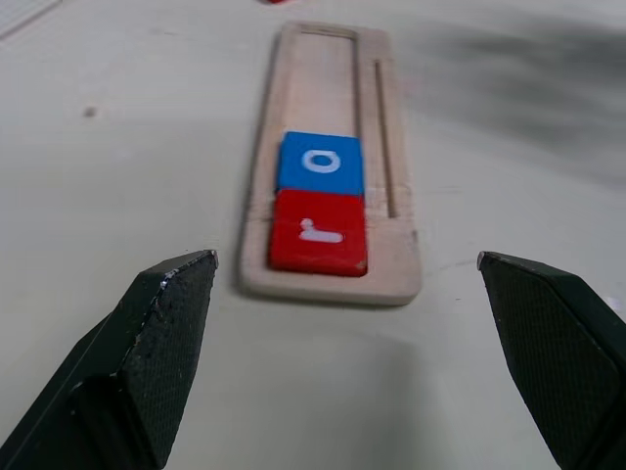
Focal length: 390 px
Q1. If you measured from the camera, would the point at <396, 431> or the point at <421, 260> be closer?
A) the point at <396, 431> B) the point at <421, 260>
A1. A) the point at <396, 431>

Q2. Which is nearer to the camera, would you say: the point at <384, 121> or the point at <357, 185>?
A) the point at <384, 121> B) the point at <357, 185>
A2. B) the point at <357, 185>

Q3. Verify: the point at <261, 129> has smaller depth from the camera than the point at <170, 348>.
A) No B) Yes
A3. A) No

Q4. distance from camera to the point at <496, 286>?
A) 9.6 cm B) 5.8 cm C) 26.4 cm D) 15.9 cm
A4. A) 9.6 cm

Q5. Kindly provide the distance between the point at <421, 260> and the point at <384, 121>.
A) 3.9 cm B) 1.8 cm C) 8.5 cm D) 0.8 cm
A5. C) 8.5 cm

